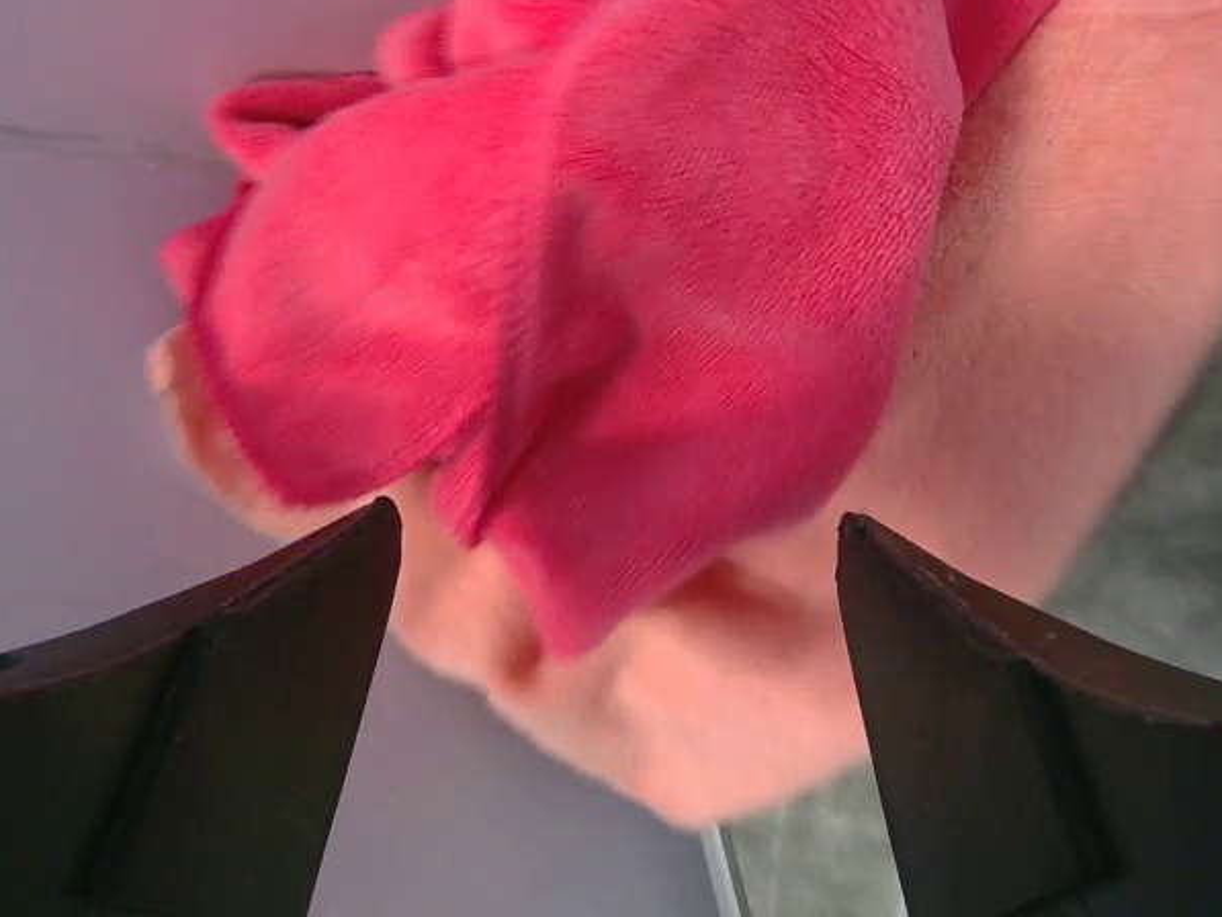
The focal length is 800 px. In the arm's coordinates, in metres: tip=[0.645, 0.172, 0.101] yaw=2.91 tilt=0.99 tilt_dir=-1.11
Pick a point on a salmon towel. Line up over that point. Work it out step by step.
Salmon towel: at (1061, 326)
Going straight down, the gripper lands at: (677, 509)
Error right in the picture: about 0.053 m
Error up in the picture: about 0.037 m
Picture right, in the arm's axes = (cos(yaw), sin(yaw)) = (cos(2.91), sin(2.91)) = (-0.973, 0.230)
Picture up, in the arm's axes = (-sin(yaw), cos(yaw)) = (-0.230, -0.973)
Move = error right * picture right + error up * picture up = 0.053 * (-0.973, 0.230) + 0.037 * (-0.230, -0.973) = (-0.060, -0.024) m
Goal = tip + move = (0.645, 0.172) + (-0.060, -0.024) = (0.585, 0.148) m
Distance to move = sqrt((-0.060)^2 + (-0.024)^2) = 0.065 m
Lined up already (within 0.02 m)? 0.065 >= 0.02, so no
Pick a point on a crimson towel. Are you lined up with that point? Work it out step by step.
Crimson towel: at (672, 242)
Going straight down, the gripper lands at: (677, 509)
Error right in the picture: about 0.003 m
Error up in the picture: about 0.051 m
Picture right, in the arm's axes = (cos(yaw), sin(yaw)) = (cos(2.91), sin(2.91)) = (-0.973, 0.230)
Picture up, in the arm's axes = (-sin(yaw), cos(yaw)) = (-0.230, -0.973)
Move = error right * picture right + error up * picture up = 0.003 * (-0.973, 0.230) + 0.051 * (-0.230, -0.973) = (-0.015, -0.049) m
Goal = tip + move = (0.645, 0.172) + (-0.015, -0.049) = (0.630, 0.123) m
Distance to move = sqrt((-0.015)^2 + (-0.049)^2) = 0.051 m
Lined up (within 0.02 m)? 0.051 >= 0.02, so no
